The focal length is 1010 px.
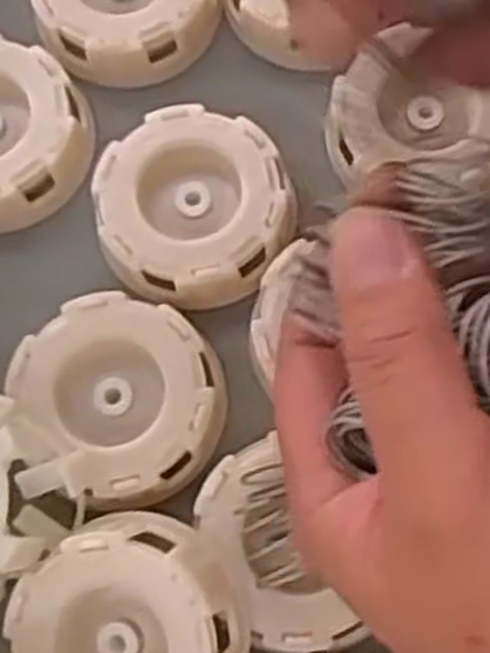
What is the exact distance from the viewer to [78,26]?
0.334 metres

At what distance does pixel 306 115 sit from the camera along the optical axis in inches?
13.66

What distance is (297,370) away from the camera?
0.778ft

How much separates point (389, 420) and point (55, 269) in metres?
0.172

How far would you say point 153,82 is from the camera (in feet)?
1.148

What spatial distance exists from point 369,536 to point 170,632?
0.081 m

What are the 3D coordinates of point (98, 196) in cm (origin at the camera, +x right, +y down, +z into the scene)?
(-4.5, -4.1, 31.9)

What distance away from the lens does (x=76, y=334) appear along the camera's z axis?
30.5 cm

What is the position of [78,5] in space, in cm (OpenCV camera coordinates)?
(-5.4, -10.6, 33.7)

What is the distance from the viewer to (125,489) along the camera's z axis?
0.958ft

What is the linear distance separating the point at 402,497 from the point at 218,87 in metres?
0.199

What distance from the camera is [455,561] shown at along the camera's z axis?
7.44 inches

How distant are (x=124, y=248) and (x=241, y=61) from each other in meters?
0.086

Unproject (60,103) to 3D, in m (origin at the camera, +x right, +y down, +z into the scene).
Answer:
(-0.058, -0.071, 0.328)

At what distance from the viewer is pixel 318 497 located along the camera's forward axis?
22.5cm

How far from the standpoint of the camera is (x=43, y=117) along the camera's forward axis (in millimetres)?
325

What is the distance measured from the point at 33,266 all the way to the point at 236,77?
95 mm

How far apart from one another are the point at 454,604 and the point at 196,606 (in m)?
0.092
